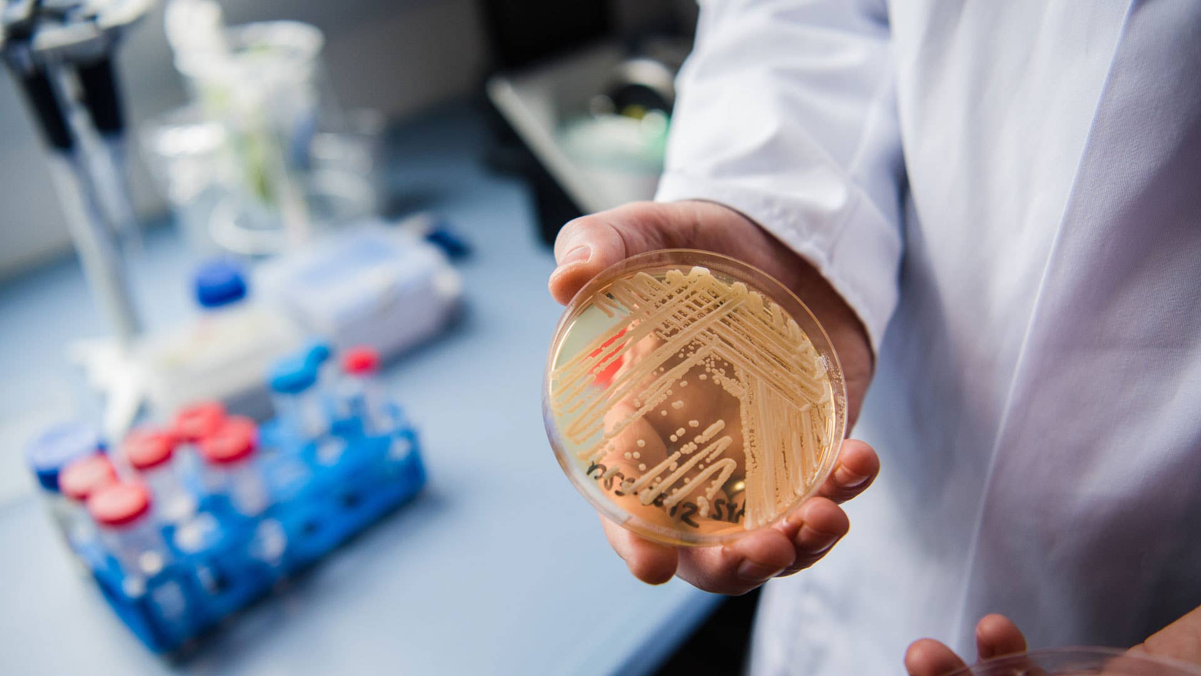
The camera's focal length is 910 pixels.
grip width for the plastic test tube at pixel (57, 460)	3.1 cm
grip width for the petri dish at pixel (692, 396)	9.3 cm
the laboratory equipment at pixel (236, 515) observed depth	39.7 cm
Distance (the petri dish at pixel (692, 396), the lab coat cuff at pixel (815, 241))	8.1 cm
